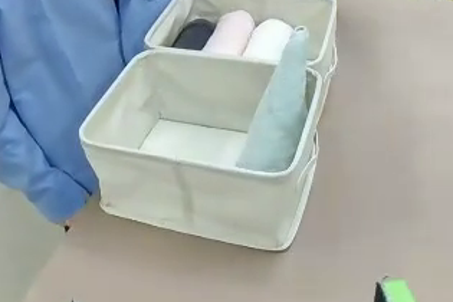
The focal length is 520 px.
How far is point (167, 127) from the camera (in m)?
0.852
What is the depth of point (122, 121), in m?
0.766
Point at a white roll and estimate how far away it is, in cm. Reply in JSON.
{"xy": [266, 36], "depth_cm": 86.9}
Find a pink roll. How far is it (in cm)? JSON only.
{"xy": [233, 29], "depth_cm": 87.5}
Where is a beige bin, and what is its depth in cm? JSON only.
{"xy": [164, 137], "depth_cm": 83.3}
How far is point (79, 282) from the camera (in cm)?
65.9
